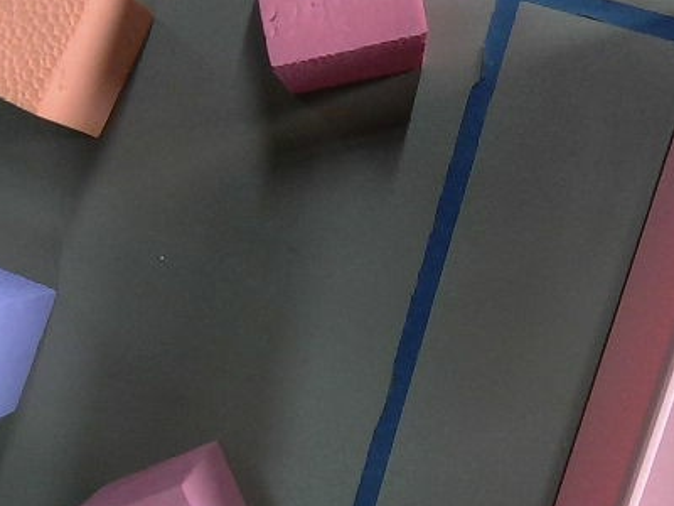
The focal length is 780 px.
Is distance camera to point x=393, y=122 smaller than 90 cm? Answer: Yes
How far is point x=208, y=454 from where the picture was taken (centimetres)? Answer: Around 34.5 cm
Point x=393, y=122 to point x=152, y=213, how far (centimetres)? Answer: Around 11.7 cm
